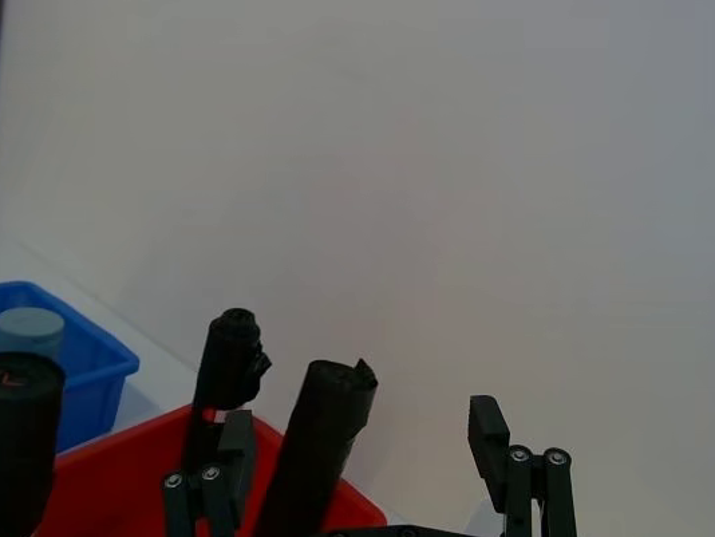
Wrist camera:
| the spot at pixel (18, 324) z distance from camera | 42 centimeters |
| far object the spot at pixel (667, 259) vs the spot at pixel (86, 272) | the spot at pixel (86, 272) |
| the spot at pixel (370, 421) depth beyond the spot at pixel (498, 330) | 7 centimeters |
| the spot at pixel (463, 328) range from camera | 43 centimeters |
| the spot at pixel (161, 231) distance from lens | 59 centimeters |
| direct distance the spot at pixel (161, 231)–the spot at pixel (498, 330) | 39 centimeters |
